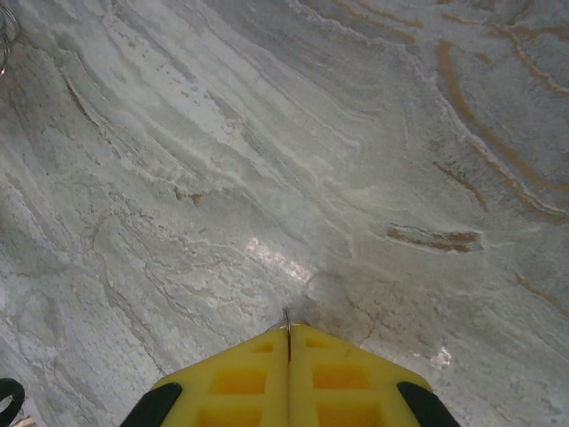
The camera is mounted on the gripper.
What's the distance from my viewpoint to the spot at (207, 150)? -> 11.6 cm
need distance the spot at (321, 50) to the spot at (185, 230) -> 7.5 cm
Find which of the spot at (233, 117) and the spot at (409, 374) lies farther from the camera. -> the spot at (233, 117)
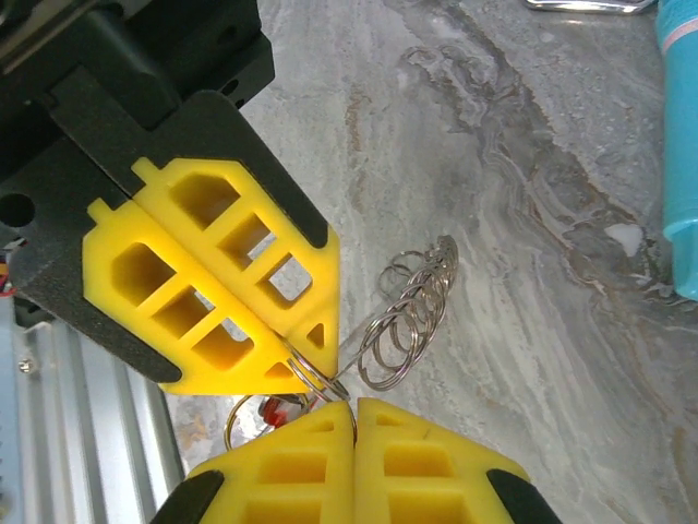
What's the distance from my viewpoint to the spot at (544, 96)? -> 30.5 cm
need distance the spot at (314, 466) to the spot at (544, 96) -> 31.5 cm
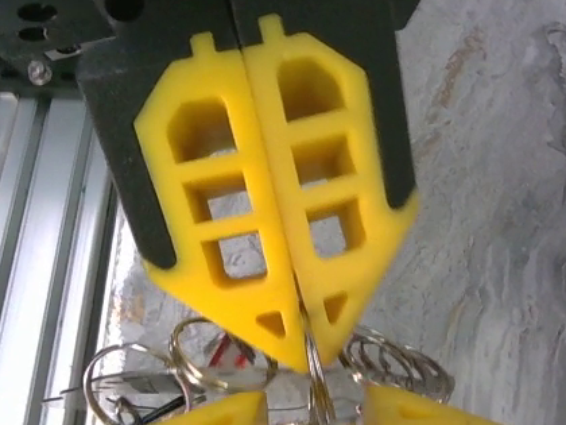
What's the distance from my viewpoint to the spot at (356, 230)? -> 9.9 cm
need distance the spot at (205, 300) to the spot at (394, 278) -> 20.1 cm
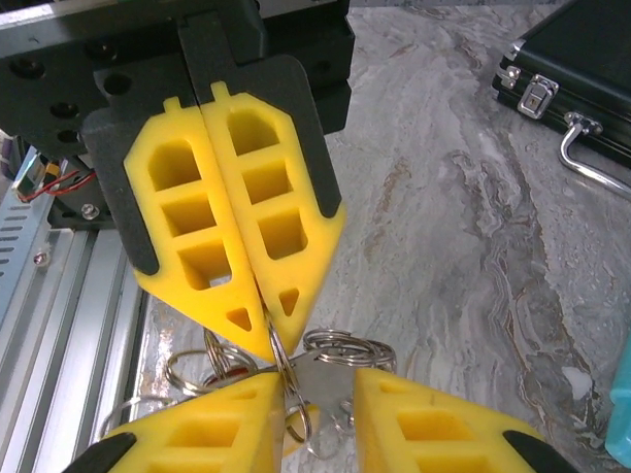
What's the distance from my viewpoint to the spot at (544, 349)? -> 28.0 cm
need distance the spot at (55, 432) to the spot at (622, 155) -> 50.9 cm
